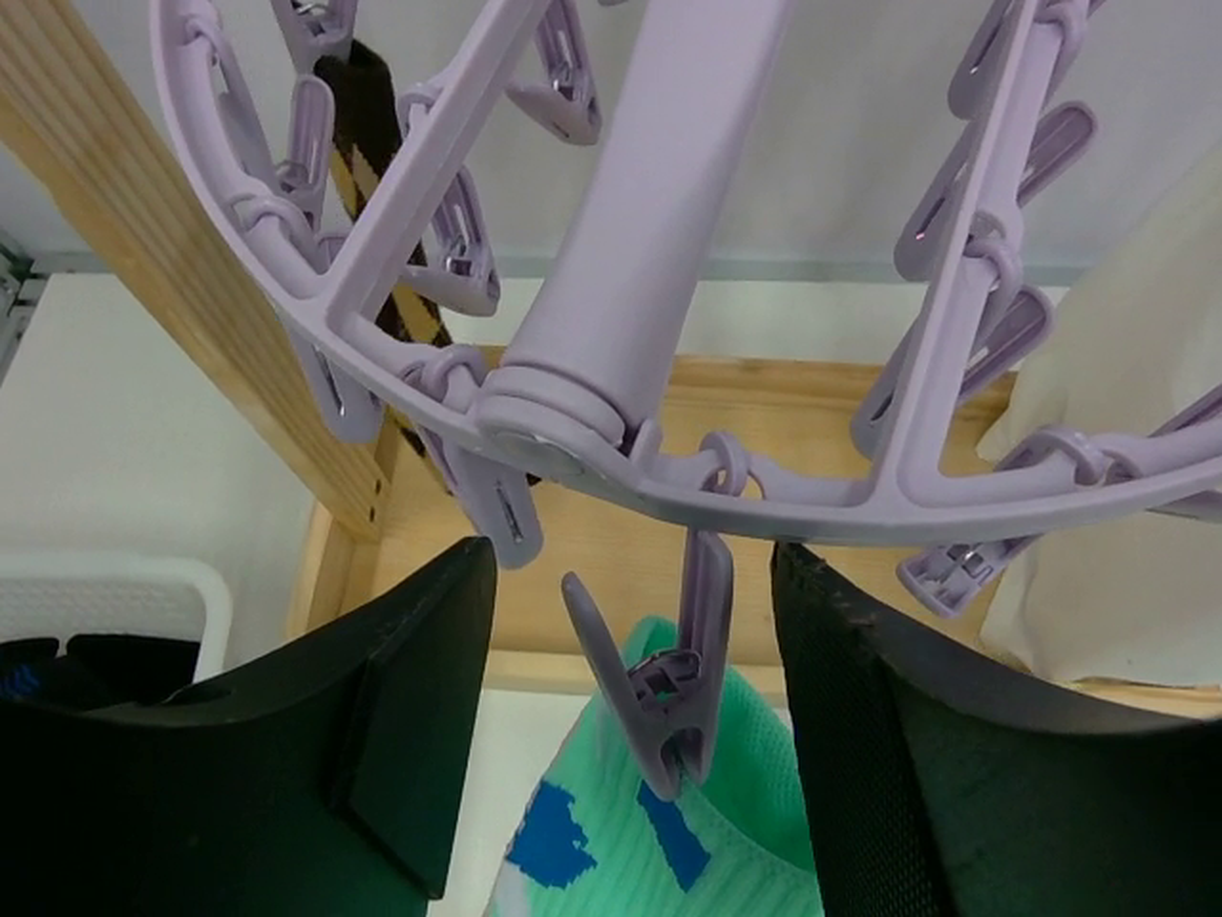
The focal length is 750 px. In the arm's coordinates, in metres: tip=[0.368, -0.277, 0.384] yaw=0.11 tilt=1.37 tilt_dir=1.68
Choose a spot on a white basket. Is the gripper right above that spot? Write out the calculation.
White basket: pixel (58, 593)
Spot straight below the gripper: (625, 555)
Error right in the image ≈ -0.333 m
Error up in the image ≈ 0.083 m, after correcting for the viewing angle (in raw pixels, the point is below the landing spot)
Image right, in the arm's axes = (cos(yaw), sin(yaw)) = (cos(0.11), sin(0.11)) = (0.994, 0.110)
Image up, in the arm's axes = (-sin(yaw), cos(yaw)) = (-0.110, 0.994)
Move = error right · image right + error up · image up = -0.333 · (0.994, 0.110) + 0.083 · (-0.110, 0.994) = (-0.340, 0.046) m
Goal = tip + move = (0.368, -0.277) + (-0.340, 0.046) = (0.028, -0.231) m
Length of the move = √((-0.340)² + 0.046²) = 0.343 m
Lined up (within 0.02 m)? 0.343 ≥ 0.02, so no
